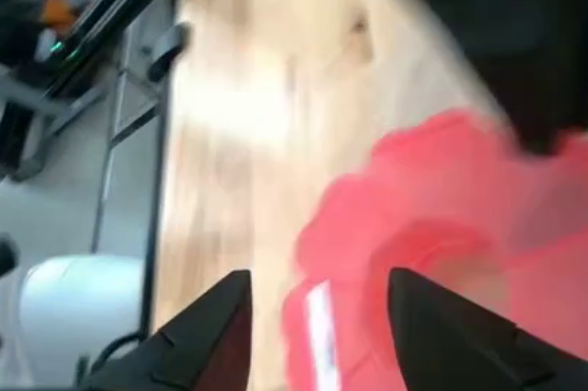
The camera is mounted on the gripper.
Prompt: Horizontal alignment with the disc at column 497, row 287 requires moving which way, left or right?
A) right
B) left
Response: A

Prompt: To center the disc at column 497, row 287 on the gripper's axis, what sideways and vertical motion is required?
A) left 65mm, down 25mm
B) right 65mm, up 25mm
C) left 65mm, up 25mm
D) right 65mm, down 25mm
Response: D

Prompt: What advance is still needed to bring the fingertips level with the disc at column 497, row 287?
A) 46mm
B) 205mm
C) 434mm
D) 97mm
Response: A

